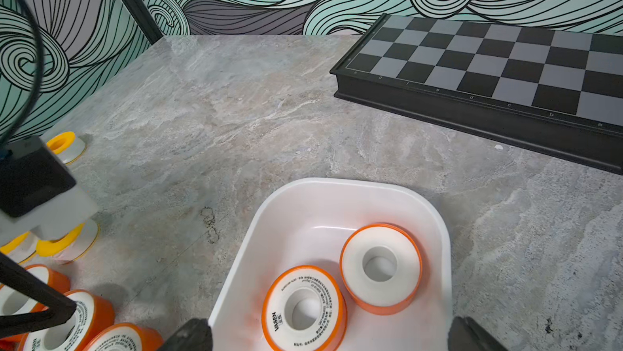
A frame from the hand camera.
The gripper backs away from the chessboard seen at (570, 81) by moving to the left.
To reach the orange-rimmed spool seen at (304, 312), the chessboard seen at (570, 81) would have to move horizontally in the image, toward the left.
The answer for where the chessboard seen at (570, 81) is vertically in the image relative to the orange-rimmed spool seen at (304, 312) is up.
